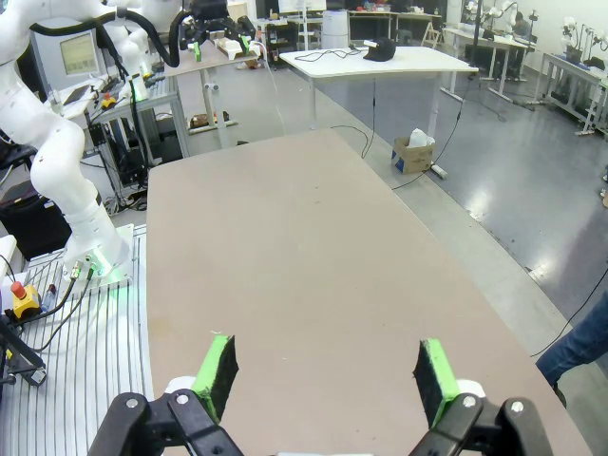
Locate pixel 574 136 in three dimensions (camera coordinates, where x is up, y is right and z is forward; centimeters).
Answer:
(130.6, 338.7, 314.3)

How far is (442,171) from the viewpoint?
2438 millimetres

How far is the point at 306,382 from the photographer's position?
0.486m

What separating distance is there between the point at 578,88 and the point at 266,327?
16.922 feet

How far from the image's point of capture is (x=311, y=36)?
488.2 cm

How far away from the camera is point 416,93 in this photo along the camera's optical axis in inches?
151.03

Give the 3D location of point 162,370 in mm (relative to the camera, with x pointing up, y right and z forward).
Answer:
(-216, -233, 504)

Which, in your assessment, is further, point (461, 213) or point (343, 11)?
point (343, 11)

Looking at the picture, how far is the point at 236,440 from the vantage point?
421 millimetres

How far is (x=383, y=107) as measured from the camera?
11.437 ft

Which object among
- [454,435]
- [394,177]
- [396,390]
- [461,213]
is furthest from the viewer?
[394,177]

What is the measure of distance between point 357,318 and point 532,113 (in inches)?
181.32

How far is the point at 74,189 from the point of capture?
2.200ft

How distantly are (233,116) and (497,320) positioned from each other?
350.4 cm

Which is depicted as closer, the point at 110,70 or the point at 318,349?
the point at 318,349

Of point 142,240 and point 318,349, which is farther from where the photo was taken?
point 142,240

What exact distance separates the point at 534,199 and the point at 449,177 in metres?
0.730

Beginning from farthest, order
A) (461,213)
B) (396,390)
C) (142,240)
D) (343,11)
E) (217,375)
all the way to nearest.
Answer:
1. (343,11)
2. (461,213)
3. (142,240)
4. (396,390)
5. (217,375)

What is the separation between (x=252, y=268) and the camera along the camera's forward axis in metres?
0.662

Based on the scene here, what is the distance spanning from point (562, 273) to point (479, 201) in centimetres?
80.1

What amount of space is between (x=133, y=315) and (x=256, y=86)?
162.13 inches

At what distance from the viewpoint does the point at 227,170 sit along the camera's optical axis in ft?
3.070

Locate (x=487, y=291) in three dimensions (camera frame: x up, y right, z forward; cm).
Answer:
(-27.4, 99.8, 164.5)
